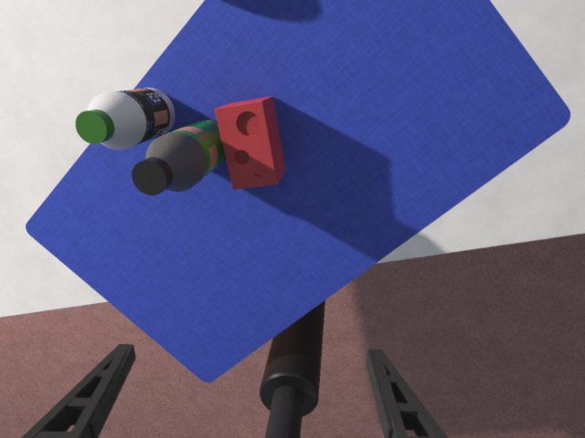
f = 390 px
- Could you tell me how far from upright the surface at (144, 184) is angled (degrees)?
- 90°.
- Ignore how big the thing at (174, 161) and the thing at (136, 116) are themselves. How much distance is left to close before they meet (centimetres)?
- 2.2 centimetres.
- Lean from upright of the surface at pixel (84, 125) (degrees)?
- 90°.
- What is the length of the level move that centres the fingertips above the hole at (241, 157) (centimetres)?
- 7.3 centimetres.
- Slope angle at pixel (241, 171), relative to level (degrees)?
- 0°.
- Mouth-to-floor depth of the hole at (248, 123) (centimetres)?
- 0.5 centimetres.
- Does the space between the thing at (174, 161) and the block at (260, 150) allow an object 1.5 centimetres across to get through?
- No.
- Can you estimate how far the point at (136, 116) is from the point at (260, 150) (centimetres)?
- 12.5 centimetres.
